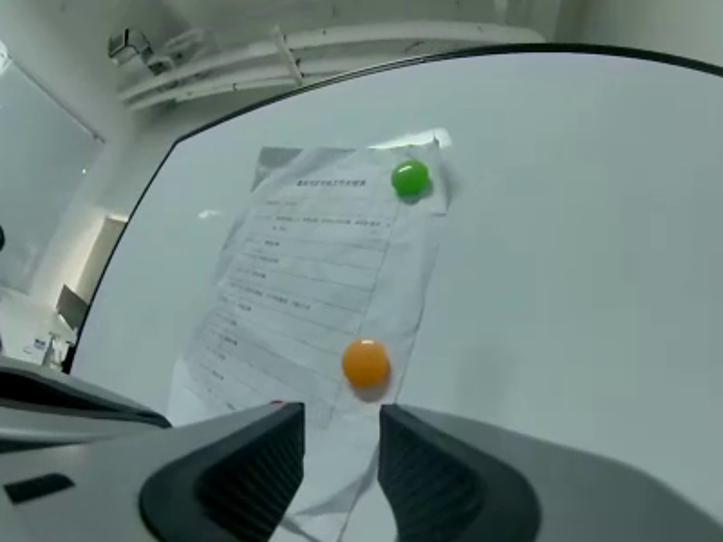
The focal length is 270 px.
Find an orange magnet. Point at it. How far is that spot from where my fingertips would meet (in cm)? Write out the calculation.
Where the fingertips would meet: at (322, 404), depth ≈ 10.7 cm
Orange magnet: at (366, 364), depth ≈ 15.9 cm
Ahead = object depth - fingertip depth = 15.9 - 10.7 = 5.2 cm
Right of the fingertips ≈ 2.3 cm
Down from the fingertips ≈ 0.0 cm
Distance = sqrt(ahead^2 + right^2 + down^2) = sqrt(5.2^2 + 2.3^2 + 0.0^2) = 5.7 cm
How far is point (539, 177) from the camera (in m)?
0.157
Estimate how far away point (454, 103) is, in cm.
21.8
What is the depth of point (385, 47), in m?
1.249
